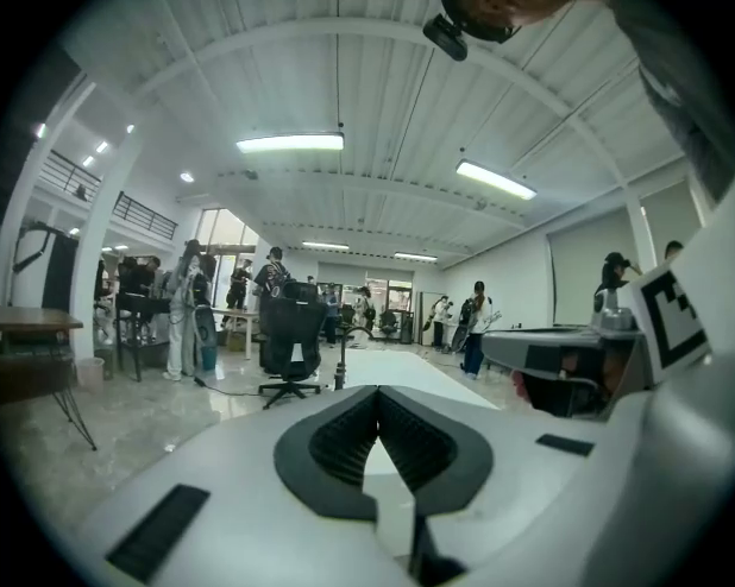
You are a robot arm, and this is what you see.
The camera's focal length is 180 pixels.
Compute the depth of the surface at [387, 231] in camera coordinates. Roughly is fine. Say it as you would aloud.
Four hundred twenty centimetres.
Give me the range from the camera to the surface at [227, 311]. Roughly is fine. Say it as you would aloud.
Two hundred sixty-one centimetres.
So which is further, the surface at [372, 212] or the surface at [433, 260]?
The surface at [433, 260].
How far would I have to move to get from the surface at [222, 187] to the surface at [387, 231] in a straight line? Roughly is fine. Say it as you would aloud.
Three hundred forty-six centimetres.
